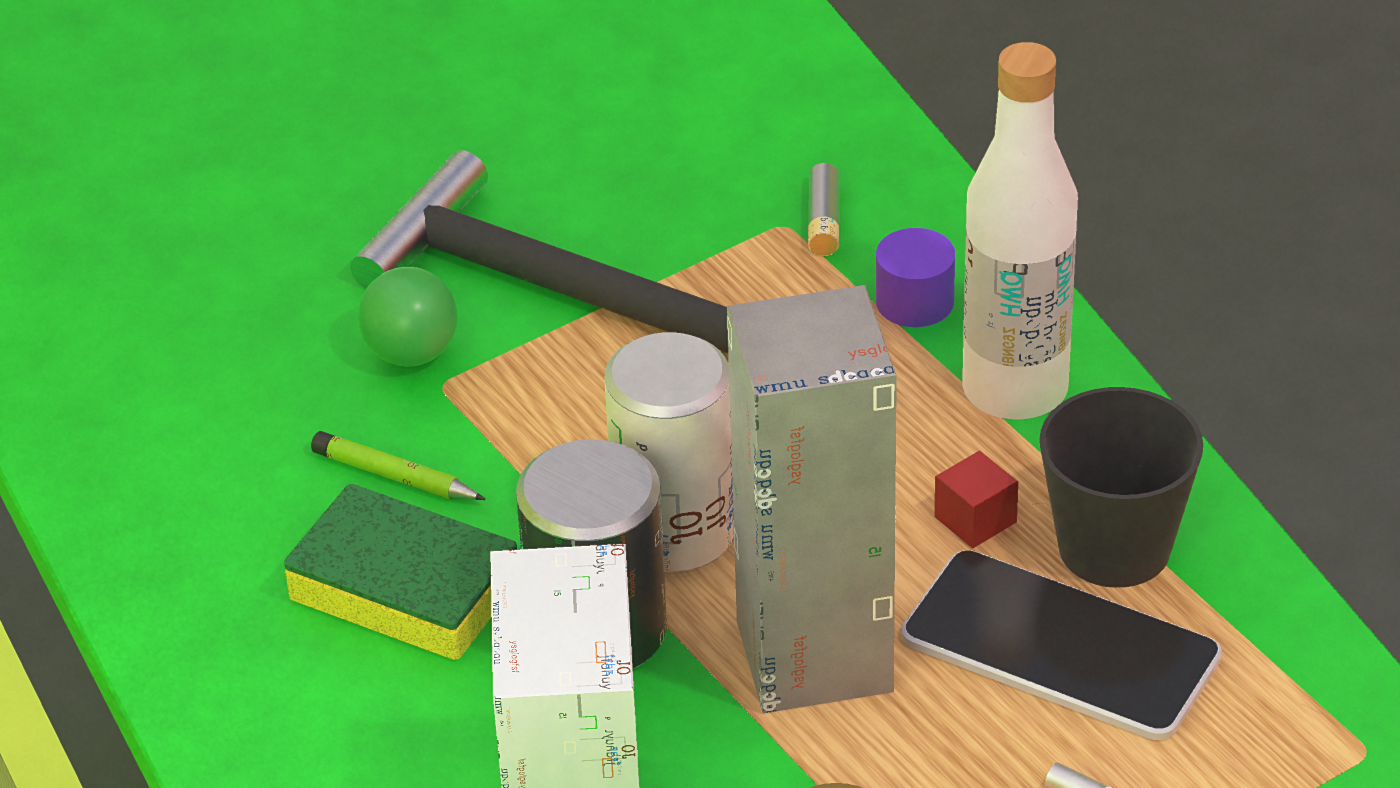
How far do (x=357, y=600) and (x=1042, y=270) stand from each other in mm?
410

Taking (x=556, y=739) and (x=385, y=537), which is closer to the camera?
(x=556, y=739)

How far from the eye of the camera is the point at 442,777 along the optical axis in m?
1.988

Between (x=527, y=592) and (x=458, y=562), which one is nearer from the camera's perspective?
(x=527, y=592)

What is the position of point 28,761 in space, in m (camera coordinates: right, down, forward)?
(-0.230, 0.126, 1.325)

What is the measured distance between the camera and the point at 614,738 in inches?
72.36

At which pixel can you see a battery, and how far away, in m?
[823, 209], 2.284 m

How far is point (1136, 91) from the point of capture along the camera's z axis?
136.57 inches

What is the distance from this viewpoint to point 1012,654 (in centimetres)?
202.9

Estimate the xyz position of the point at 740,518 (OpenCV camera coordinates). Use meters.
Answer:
(0.021, 0.064, 1.983)

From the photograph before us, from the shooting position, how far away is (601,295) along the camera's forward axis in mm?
2234

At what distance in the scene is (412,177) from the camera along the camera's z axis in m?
2.346

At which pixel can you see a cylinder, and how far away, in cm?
(915, 277), 220.9 cm

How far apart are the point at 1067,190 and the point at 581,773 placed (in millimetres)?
451

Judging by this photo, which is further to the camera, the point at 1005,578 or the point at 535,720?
the point at 1005,578

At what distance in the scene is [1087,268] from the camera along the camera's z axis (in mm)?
3293

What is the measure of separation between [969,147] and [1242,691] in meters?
1.451

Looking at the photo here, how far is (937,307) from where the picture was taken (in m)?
2.227

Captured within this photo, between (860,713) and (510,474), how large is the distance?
0.265 metres
